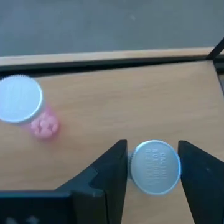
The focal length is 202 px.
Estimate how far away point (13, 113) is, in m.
0.101
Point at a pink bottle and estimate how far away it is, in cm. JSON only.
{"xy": [22, 106], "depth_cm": 10.3}
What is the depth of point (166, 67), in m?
0.194
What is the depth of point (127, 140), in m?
0.168
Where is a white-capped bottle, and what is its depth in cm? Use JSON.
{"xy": [155, 168], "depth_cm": 9.5}
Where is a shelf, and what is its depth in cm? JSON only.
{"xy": [121, 87], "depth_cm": 18.1}
